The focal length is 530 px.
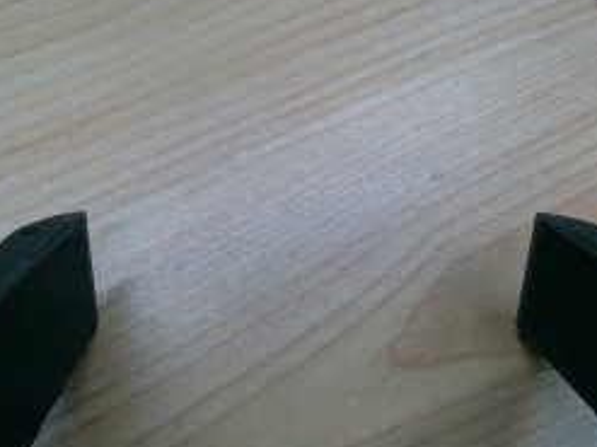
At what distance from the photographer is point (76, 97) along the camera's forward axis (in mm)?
123

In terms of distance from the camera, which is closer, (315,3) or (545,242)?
(545,242)

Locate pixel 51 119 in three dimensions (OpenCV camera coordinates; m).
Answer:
(-0.059, -0.025, 0.120)

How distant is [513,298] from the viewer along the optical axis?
0.359 ft

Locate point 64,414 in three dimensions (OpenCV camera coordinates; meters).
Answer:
(-0.042, 0.035, 0.092)

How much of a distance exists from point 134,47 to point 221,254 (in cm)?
6.3

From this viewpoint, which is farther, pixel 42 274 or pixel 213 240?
pixel 213 240

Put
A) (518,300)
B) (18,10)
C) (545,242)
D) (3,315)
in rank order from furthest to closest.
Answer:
(18,10)
(518,300)
(545,242)
(3,315)

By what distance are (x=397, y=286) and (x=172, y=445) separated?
2.07 inches

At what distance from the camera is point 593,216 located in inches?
4.71

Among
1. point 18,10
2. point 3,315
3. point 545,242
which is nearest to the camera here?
point 3,315

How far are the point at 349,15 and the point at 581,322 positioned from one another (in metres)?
0.098

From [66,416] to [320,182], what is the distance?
0.227 ft

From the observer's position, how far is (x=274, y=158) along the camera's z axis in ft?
0.393

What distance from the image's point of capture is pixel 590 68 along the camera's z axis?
0.139 metres

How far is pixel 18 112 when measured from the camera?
0.394 ft

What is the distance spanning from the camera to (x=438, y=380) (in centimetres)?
10.1

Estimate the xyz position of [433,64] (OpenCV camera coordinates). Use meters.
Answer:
(0.034, -0.041, 0.136)

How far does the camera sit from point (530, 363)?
0.104 meters

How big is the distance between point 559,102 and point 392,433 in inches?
3.56

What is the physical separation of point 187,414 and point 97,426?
0.016 m

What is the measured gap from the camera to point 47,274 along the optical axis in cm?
7.3
